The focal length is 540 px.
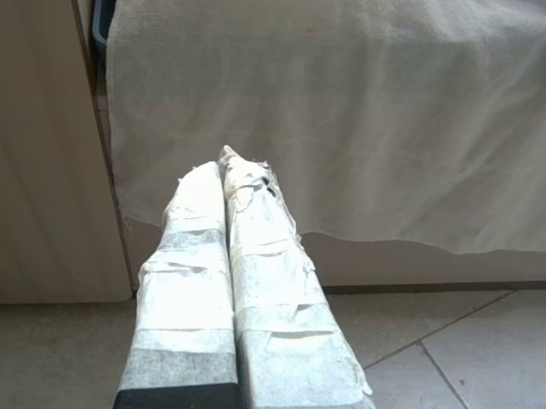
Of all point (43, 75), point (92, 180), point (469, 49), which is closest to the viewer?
point (43, 75)

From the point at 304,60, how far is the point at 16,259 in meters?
0.374

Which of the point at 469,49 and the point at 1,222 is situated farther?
the point at 1,222

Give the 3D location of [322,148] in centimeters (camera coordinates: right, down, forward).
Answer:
(3.7, -4.5, 44.0)

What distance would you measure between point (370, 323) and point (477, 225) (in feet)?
0.786

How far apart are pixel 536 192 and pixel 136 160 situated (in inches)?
14.21

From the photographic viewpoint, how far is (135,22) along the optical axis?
0.337 metres

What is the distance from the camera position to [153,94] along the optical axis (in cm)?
37.3

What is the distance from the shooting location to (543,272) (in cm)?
72.2

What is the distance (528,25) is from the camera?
0.396 meters

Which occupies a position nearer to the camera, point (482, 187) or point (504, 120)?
point (504, 120)

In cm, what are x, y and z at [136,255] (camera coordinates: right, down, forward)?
(-15.2, 5.6, 57.2)

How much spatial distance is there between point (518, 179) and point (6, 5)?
43.1 cm

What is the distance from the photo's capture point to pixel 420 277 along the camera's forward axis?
70.8 centimetres

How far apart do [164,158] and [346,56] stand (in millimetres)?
159

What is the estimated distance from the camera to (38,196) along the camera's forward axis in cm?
44.1

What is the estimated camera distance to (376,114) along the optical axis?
414 mm

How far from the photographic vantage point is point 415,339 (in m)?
0.735

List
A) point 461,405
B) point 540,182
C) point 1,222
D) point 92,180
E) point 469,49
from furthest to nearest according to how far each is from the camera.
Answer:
1. point 461,405
2. point 540,182
3. point 1,222
4. point 92,180
5. point 469,49

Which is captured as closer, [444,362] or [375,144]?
[375,144]

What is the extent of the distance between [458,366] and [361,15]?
52.4cm

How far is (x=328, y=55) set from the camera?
36.8cm

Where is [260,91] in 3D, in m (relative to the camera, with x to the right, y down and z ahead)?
(-0.011, -0.080, 0.385)
